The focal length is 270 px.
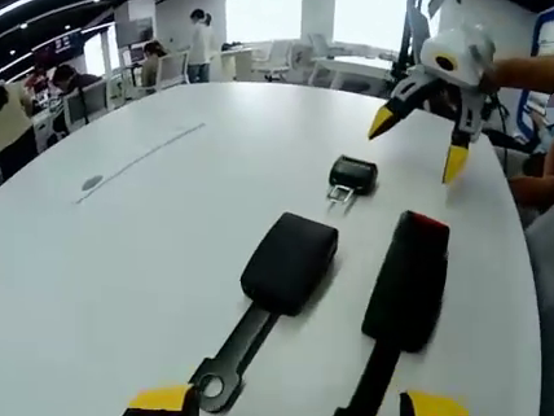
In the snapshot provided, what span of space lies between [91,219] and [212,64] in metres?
3.131

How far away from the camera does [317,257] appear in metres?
0.192

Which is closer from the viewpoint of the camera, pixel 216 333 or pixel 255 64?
pixel 216 333

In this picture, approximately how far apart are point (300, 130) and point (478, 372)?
43.0 centimetres

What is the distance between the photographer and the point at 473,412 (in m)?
0.106

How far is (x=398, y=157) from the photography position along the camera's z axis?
0.383 metres

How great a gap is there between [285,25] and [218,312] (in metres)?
4.115

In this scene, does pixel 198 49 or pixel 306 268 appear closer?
pixel 306 268

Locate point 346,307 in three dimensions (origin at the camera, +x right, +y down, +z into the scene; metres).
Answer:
(0.050, 0.071, 0.184)

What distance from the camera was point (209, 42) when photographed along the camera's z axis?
2.740 m

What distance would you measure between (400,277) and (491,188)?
301 mm

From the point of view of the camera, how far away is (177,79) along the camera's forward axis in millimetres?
2507

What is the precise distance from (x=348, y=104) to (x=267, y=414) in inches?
25.45

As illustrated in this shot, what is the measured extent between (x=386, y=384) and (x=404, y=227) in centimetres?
13.4

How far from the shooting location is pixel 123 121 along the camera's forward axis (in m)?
0.662

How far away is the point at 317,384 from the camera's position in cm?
14.0

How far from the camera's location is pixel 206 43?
267.3 centimetres

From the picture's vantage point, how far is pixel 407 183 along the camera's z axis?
12.73 inches

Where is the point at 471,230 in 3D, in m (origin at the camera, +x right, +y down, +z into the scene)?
(0.216, 0.015, 0.250)

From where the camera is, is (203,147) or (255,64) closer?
(203,147)

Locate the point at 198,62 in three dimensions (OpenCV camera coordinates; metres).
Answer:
(-0.872, -1.645, 2.671)

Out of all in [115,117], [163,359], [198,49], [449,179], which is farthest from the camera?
[198,49]

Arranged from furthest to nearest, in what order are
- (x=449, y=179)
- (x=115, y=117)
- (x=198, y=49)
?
(x=198, y=49)
(x=115, y=117)
(x=449, y=179)
